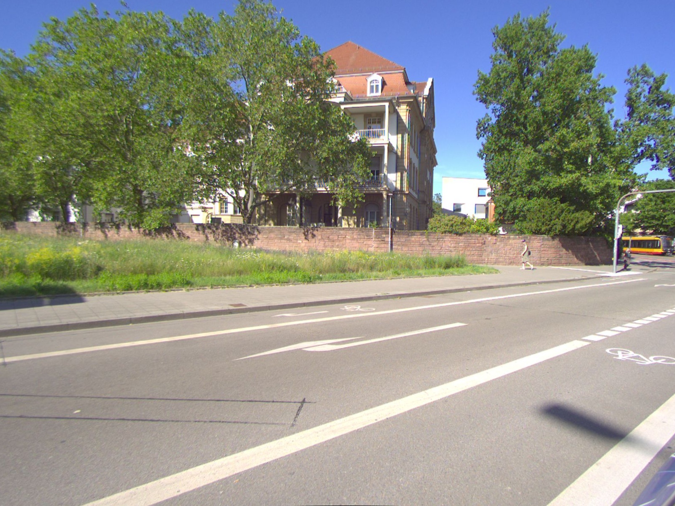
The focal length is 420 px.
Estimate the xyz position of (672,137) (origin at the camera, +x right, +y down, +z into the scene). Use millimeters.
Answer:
(23410, -7741, 28521)

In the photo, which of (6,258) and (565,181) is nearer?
(6,258)

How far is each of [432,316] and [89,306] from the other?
23.8 feet

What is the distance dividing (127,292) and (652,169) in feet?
118

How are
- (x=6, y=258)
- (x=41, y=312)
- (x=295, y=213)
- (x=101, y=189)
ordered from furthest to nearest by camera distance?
(x=295, y=213), (x=101, y=189), (x=6, y=258), (x=41, y=312)

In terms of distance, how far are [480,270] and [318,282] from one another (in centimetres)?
1046

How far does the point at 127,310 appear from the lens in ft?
28.3

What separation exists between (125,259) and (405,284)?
29.3 ft

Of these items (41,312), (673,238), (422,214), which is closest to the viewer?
(41,312)

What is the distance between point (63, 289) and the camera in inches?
398

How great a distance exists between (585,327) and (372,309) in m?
4.52

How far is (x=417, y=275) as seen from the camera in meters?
17.6

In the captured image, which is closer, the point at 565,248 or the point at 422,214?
the point at 565,248

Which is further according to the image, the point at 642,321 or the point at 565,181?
the point at 565,181

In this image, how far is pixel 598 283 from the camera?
59.1 feet

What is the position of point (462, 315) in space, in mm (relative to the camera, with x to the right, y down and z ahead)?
(2791, 1343, 9266)

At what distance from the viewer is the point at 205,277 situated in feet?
43.0

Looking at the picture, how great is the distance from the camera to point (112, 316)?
8.15m

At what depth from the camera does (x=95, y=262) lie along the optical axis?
39.5 feet

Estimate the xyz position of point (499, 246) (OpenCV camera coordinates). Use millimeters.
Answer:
(11859, -485, 30327)

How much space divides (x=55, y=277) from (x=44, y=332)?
4.81 metres

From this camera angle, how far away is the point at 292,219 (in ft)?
141

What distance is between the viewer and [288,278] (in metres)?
13.9
